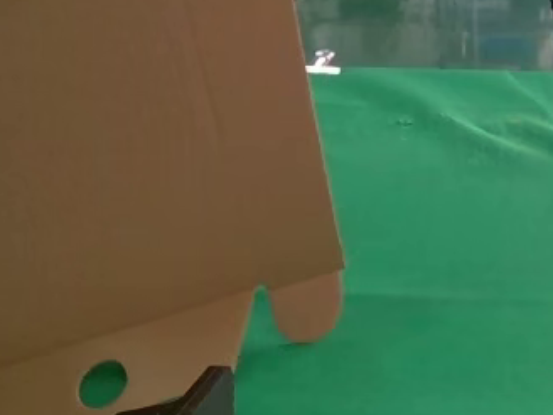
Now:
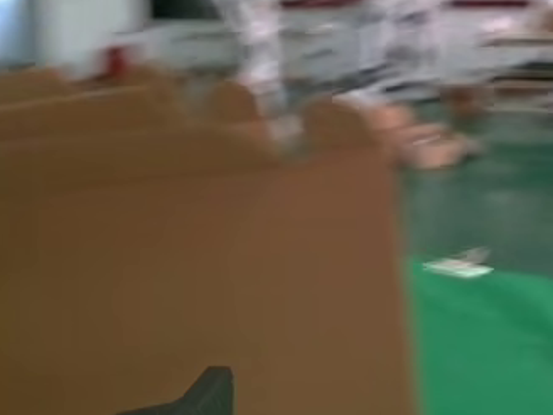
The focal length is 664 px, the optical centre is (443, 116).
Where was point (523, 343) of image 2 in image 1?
[390, 122]
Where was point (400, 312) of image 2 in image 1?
[287, 52]
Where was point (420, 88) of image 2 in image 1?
out of view
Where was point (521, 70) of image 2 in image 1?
out of view
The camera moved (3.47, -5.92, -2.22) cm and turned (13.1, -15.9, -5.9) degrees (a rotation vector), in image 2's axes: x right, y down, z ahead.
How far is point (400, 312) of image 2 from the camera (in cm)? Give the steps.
Match in image 1: (287, 52)
Lens distortion: small
With the camera's turn undone = (287, 52) rotated by (-13.1, 15.9, 5.9) degrees = (474, 199)
Parallax in y = 199 - 312 = -113 px
Pixels from centre = 199 - 116 = 83 px
Depth = (focal length * move down - pixels from centre * move ahead) / parallax = (664 * (-5.92) - 83 * (-2.22)) / (-113) = (-3930.88 - (-184.26)) / (-113) = -3746.62 / (-113) = 33.2 cm
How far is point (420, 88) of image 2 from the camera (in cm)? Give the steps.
Match in image 1: out of view, so can't triangulate
Depth: about 370.3 cm
